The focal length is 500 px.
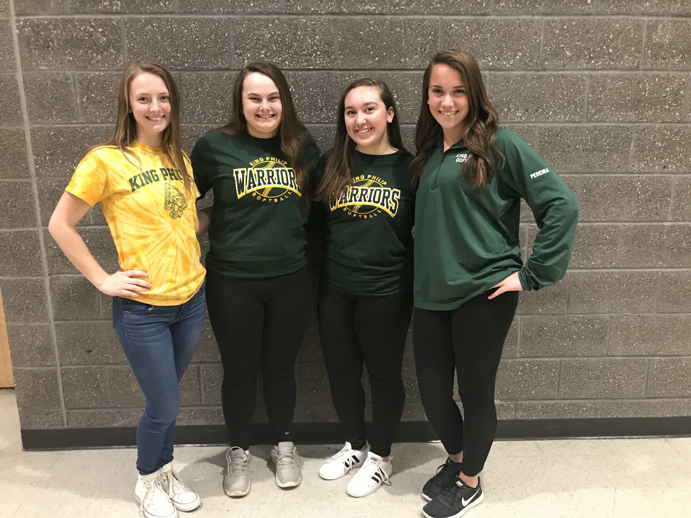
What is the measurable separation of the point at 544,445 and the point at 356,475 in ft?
3.10

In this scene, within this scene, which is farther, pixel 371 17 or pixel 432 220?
pixel 371 17

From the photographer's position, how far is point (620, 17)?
2.08m

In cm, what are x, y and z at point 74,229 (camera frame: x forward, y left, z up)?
(164, 89, 10)

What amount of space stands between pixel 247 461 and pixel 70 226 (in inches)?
45.7

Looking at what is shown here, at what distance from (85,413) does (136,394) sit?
0.25 m

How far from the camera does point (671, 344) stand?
234 centimetres

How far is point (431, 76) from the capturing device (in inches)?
66.2

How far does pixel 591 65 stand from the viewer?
6.95 ft

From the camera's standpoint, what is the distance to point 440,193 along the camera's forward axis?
1.69 m

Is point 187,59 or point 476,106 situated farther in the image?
point 187,59

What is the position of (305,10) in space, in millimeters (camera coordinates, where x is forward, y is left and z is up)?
(2045, 166, 1020)

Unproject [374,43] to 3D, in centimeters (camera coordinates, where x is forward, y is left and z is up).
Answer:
(208, -12, 90)

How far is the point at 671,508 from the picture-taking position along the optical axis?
1920mm

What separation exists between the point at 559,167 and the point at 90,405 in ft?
7.84

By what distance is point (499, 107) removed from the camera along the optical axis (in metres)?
2.14

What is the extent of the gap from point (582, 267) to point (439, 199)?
3.21 feet

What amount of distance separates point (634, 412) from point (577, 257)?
0.82m

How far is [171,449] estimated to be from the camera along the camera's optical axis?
1.96m

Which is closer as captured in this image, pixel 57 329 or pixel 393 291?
pixel 393 291

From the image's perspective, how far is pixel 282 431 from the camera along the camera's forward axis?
2.10 metres
